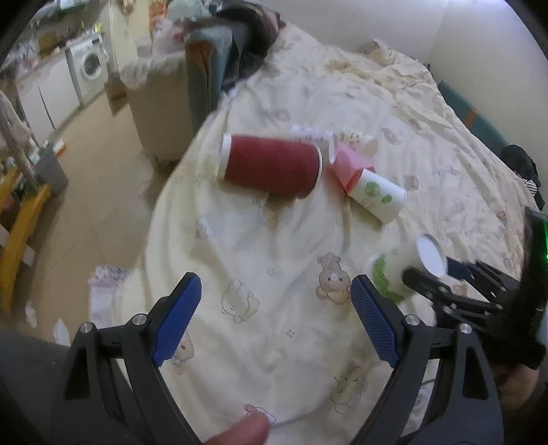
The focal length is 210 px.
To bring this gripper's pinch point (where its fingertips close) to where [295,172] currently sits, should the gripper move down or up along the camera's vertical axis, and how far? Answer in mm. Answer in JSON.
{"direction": "up", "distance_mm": 96}

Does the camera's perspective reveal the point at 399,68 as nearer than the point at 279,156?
No

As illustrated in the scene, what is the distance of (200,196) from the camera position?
24.7cm

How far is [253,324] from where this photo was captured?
0.200 m

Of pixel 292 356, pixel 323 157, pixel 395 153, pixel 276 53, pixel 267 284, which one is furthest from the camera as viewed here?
pixel 276 53

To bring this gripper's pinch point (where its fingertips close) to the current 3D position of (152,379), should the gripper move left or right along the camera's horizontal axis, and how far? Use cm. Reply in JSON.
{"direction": "left", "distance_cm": 3.6}

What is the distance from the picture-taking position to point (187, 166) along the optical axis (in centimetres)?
30.1

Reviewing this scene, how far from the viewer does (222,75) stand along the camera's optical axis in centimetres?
44.4

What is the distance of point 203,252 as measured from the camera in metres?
0.221

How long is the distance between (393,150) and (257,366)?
0.536 meters

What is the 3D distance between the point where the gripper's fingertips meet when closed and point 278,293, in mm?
121

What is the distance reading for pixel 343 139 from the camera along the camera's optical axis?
1.273 ft

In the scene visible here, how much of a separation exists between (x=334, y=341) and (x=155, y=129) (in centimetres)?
94.4

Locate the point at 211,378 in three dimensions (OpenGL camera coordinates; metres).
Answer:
(-0.058, -0.143, -0.144)

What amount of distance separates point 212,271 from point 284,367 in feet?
0.418

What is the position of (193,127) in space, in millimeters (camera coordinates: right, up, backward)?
(-232, 262, -525)

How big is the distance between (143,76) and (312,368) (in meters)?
0.850

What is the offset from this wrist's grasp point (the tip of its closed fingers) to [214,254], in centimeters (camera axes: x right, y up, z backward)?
(-6.5, -0.2, -8.8)

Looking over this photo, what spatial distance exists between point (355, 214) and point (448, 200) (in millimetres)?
309

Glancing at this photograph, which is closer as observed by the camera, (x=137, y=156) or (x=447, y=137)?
(x=447, y=137)

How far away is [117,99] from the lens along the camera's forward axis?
60.5 cm

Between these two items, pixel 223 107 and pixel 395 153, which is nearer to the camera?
pixel 223 107

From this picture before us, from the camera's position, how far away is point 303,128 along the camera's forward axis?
33.4 centimetres

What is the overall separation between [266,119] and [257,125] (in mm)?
28

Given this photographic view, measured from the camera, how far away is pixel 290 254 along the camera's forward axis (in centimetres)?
27.4

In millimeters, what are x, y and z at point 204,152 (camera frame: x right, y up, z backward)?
(-102, 97, -285)

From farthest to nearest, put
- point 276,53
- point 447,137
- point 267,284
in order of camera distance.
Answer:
point 276,53, point 447,137, point 267,284
